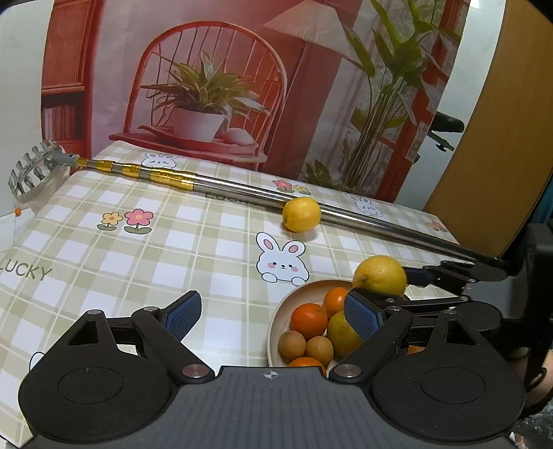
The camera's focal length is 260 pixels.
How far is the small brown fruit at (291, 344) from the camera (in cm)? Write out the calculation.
Real size ≈ 2.6 cm
Edges: (278, 349), (305, 339)
Apparent size = √((305 − 278)² + (349 − 339)²) = 29 px
Depth = focal length × real size ÷ apparent size = 260 × 2.6 ÷ 29 = 23.3 cm
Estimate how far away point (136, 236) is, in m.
0.300
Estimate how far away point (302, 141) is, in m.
0.716
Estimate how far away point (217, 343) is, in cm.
22.8
